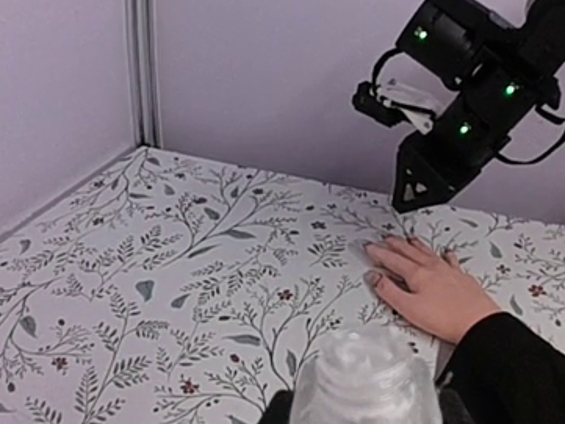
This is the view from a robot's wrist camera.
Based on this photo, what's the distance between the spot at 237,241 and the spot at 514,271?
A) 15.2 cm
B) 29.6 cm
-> B) 29.6 cm
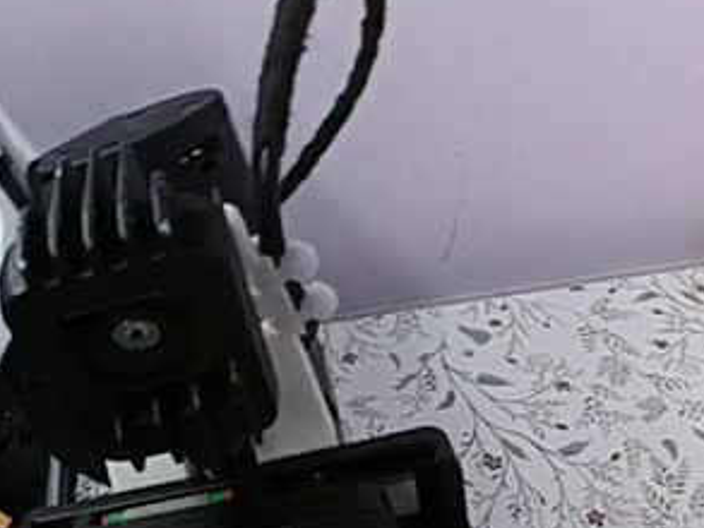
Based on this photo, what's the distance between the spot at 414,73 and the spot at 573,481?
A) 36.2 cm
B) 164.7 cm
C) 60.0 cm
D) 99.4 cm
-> A) 36.2 cm
